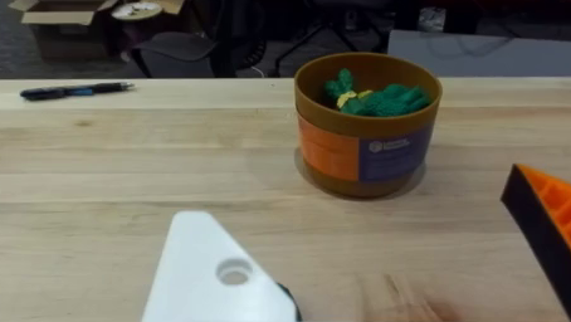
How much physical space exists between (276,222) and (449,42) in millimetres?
1375

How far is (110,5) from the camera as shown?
8.824ft

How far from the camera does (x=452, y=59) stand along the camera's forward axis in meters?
1.581

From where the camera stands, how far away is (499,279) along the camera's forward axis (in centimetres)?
36.6

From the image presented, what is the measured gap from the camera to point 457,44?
5.181ft

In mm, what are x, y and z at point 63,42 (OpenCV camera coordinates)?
(-1307, -700, 2713)

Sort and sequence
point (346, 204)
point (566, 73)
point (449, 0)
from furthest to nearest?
1. point (566, 73)
2. point (449, 0)
3. point (346, 204)

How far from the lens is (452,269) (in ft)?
1.229

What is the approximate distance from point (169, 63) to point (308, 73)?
1147 millimetres

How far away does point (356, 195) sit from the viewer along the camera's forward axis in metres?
0.442

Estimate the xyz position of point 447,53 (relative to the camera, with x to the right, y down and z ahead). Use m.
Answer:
(0.560, -0.372, 1.582)

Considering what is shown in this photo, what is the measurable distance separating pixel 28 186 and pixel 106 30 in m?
2.522

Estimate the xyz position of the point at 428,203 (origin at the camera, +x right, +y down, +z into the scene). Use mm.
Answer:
(139, 41, 443)

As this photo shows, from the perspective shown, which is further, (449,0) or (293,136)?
(449,0)

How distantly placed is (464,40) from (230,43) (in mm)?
802

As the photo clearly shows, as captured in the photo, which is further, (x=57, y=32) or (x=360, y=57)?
(x=57, y=32)

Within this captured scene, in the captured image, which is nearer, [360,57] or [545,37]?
[360,57]

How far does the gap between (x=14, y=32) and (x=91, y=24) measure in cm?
69.5

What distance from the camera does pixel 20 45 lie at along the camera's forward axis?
9.116 feet

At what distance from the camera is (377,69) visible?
0.493 metres

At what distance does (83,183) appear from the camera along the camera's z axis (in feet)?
1.562

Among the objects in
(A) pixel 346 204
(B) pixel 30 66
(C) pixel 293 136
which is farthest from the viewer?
(B) pixel 30 66

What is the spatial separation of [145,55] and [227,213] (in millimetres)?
1226
